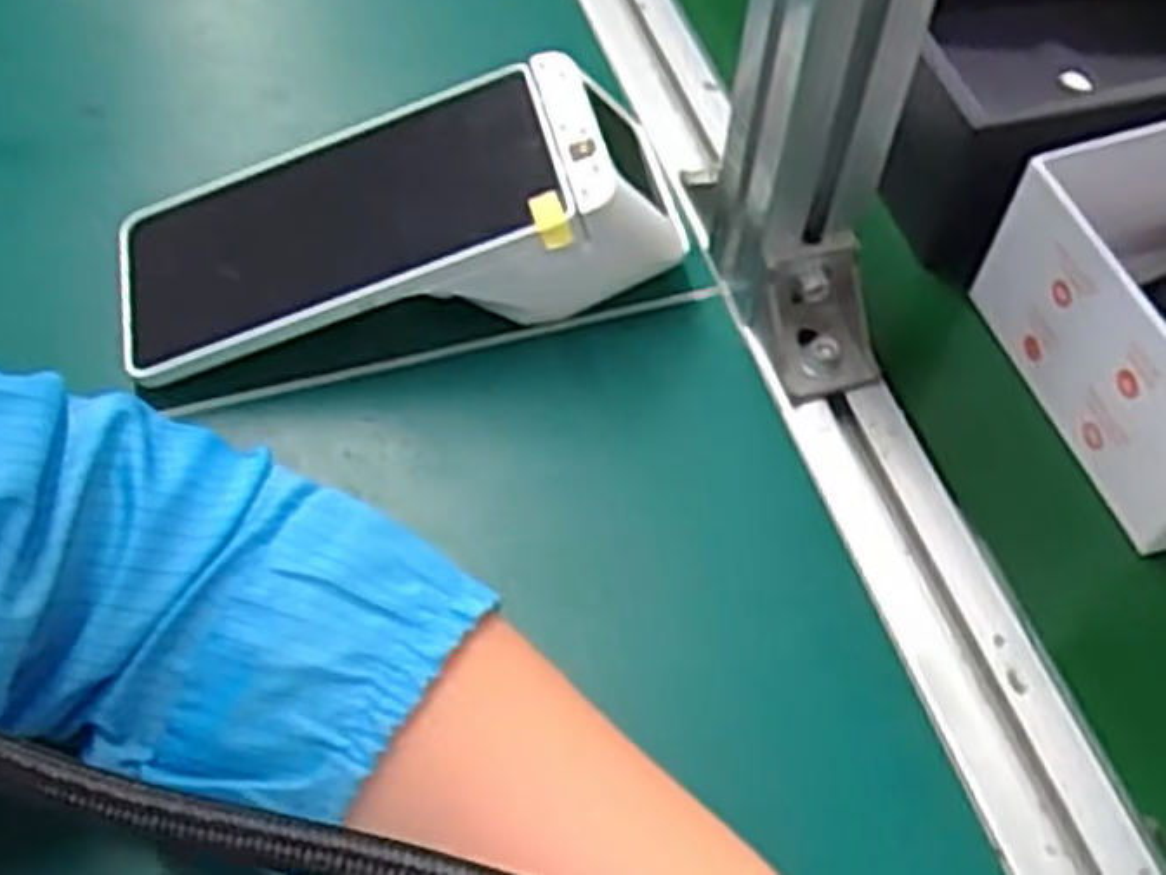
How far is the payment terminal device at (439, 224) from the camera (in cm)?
46.4
